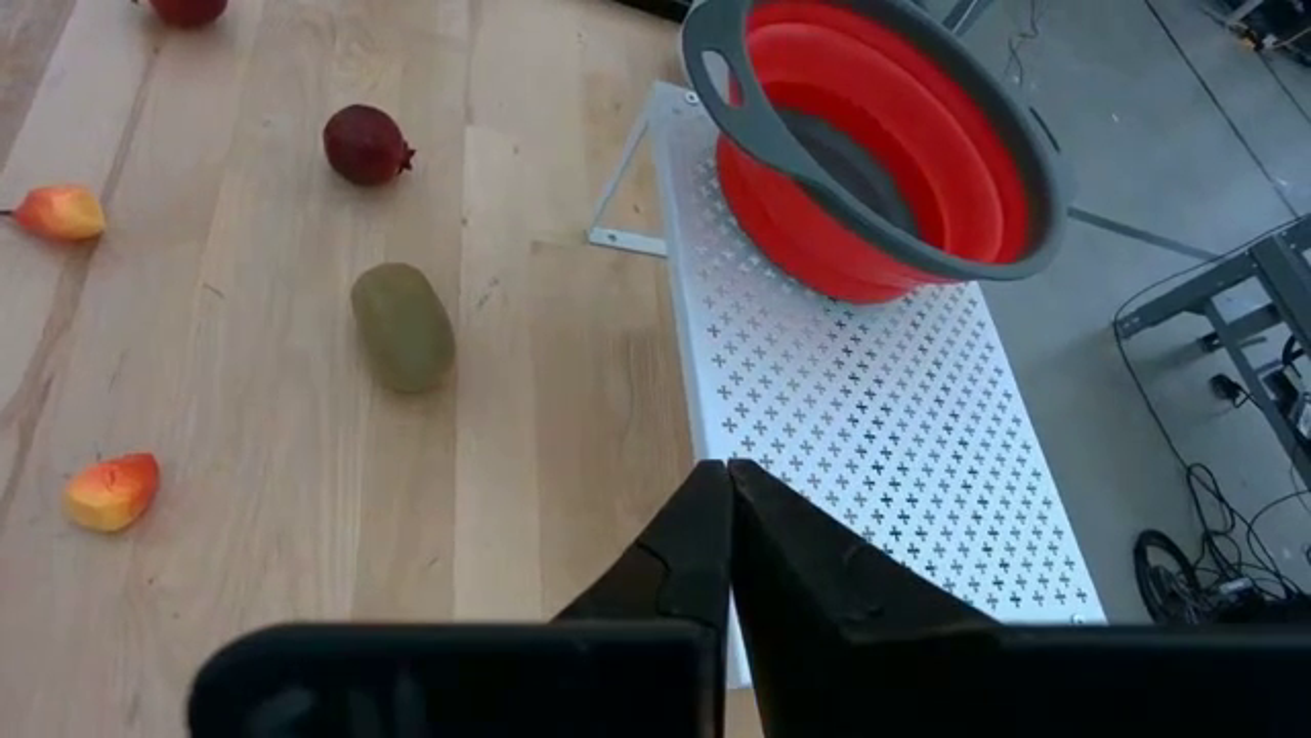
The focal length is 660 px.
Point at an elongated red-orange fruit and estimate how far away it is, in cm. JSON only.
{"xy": [111, 490], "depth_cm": 28.0}
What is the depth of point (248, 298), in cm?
36.5
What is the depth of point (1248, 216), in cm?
334.9
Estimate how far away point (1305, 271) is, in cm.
184.6
